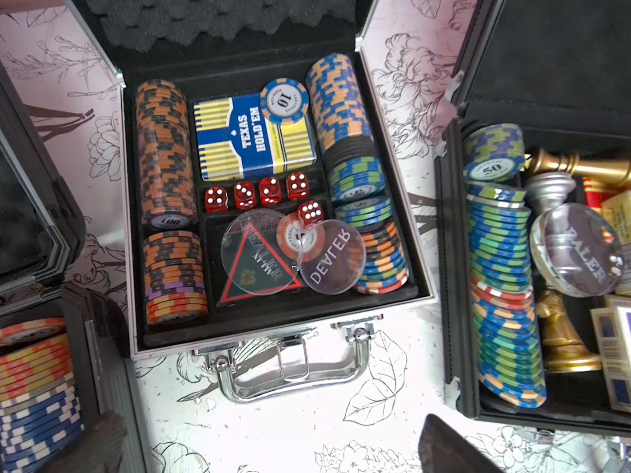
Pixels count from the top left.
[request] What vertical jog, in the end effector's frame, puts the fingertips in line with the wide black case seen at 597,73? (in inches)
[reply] up: 4.1
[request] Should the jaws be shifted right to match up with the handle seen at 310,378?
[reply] Yes
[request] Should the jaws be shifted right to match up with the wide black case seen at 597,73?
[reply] Yes
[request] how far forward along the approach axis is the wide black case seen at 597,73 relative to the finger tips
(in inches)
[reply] 7.5
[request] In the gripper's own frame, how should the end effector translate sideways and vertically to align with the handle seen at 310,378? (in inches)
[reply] right: 1.1, then down: 3.0
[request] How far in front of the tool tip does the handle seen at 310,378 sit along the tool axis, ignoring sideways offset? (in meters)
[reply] 0.091
